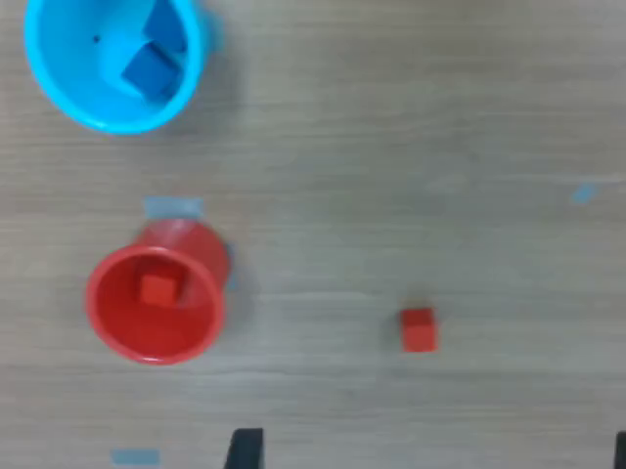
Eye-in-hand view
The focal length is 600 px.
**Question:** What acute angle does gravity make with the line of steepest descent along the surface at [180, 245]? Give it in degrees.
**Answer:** 8°

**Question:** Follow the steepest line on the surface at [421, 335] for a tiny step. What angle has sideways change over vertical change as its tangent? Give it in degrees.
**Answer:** 88°

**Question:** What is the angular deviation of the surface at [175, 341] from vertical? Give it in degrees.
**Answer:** 1°

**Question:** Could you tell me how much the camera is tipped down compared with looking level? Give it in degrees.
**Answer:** 65°

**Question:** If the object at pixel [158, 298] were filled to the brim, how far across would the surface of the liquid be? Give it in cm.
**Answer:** 9 cm

